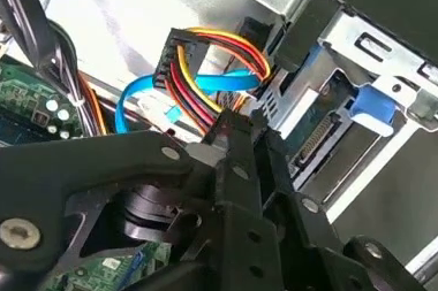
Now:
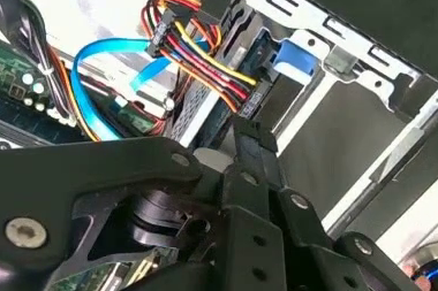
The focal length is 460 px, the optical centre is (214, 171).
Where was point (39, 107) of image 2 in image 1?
[64, 135]
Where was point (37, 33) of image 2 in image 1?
[68, 62]
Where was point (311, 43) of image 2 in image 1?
[396, 88]
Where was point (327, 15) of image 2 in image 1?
[424, 61]
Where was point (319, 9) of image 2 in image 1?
[415, 54]
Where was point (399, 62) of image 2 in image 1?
out of view
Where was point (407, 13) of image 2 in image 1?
out of view
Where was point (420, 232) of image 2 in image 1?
out of view
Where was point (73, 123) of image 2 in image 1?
hidden
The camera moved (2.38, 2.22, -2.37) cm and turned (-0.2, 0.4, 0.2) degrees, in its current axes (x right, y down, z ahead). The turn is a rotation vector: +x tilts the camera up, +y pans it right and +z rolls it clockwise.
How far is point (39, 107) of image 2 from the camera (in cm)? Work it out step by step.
Same point in image 1: (64, 135)
Lens distortion: small
Without the rotation = (64, 135) rotated by (0.2, -0.4, -0.2) degrees = (60, 134)
Disparity in y = 134 - 107 = 27 px
Pixels from centre = 134 - 171 = -37 px
Depth = (focal length × move down - pixels from centre × move ahead) / disparity = (460 × 2.22 - (-37) × (-2.37)) / 27 = (1021.2 - 87.69) / 27 = 933.51 / 27 = 34.6 cm
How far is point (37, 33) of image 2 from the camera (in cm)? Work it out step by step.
Same point in image 1: (68, 62)
Lens distortion: small
Without the rotation = (68, 62) rotated by (0.2, -0.4, -0.2) degrees = (64, 61)
Disparity in y = 61 - 33 = 28 px
Pixels from centre = 61 - 171 = -110 px
Depth = (focal length × move down - pixels from centre × move ahead) / disparity = (460 × 2.22 - (-110) × (-2.37)) / 28 = (1021.2 - 260.7) / 28 = 760.5 / 28 = 27.2 cm
